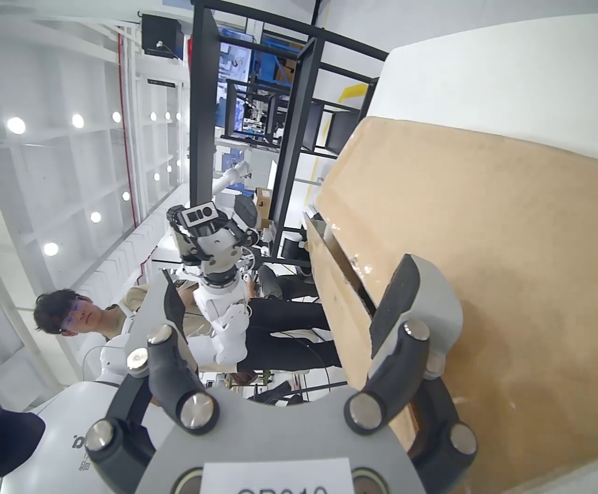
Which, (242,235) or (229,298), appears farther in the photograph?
(229,298)

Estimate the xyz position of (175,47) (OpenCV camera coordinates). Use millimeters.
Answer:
(-1330, -2477, 2545)

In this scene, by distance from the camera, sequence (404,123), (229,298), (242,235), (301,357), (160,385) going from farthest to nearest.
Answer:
1. (301,357)
2. (229,298)
3. (242,235)
4. (404,123)
5. (160,385)

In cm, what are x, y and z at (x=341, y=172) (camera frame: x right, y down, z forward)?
(6.5, -9.3, 26.6)

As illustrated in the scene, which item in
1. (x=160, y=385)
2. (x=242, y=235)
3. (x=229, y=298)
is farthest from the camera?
(x=229, y=298)

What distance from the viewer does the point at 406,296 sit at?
0.08 metres

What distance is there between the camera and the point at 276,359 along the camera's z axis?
856 mm

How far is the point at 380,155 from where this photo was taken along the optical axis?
0.657ft

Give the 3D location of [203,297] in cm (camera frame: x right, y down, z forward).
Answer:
(-15.6, 8.9, 43.0)

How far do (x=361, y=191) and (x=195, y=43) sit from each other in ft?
2.22

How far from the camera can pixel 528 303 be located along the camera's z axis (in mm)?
75

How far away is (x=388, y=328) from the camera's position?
0.261 feet

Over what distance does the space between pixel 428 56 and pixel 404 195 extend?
0.42 m

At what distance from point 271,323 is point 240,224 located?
63.4 centimetres

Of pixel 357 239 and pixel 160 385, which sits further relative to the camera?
pixel 357 239

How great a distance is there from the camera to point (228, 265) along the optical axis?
371mm

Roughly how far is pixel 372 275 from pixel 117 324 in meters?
1.11

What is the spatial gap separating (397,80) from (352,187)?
421mm

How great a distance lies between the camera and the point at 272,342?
33.85 inches

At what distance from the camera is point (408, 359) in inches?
2.48

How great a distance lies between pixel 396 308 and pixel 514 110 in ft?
1.08

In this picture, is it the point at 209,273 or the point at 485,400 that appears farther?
the point at 209,273

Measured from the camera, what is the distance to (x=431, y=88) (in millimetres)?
361
